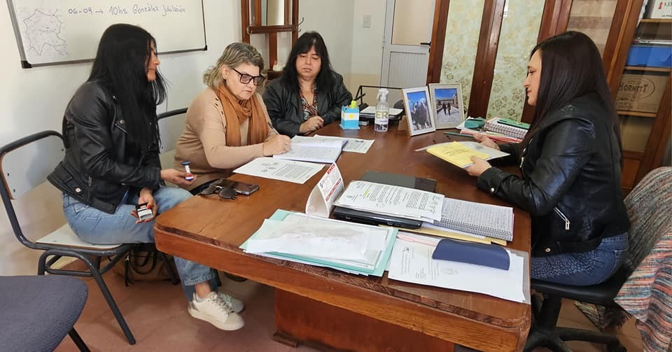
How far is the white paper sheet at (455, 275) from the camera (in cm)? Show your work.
Edges: (391, 254), (528, 279)
Physical span: about 28.9 cm
Span in pixels = sqrt((528 - 391)^2 + (279 - 254)^2) = 139 px
Focal length: about 390 px
Depth = focal length * physical span / span in pixels = 390 * 28.9 / 139 = 81.1 cm
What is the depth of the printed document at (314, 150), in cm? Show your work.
Edges: (273, 155), (337, 159)
Physical span: about 26.1 cm
Span in pixels = sqrt((337 - 273)^2 + (159 - 155)^2) = 64 px
Depth = focal length * physical span / span in pixels = 390 * 26.1 / 64 = 159.0 cm
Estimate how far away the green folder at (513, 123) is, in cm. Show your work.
Edges: (497, 119), (529, 127)
Physical span: about 17.0 cm
Span in pixels = sqrt((529 - 497)^2 + (127 - 119)^2) = 33 px
Depth = focal length * physical span / span in pixels = 390 * 17.0 / 33 = 200.9 cm
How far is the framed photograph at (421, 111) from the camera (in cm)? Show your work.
Edges: (414, 87), (422, 134)
Physical span: about 24.1 cm
Span in pixels = sqrt((422 - 414)^2 + (134 - 87)^2) = 48 px
Depth = focal length * physical span / span in pixels = 390 * 24.1 / 48 = 195.8 cm
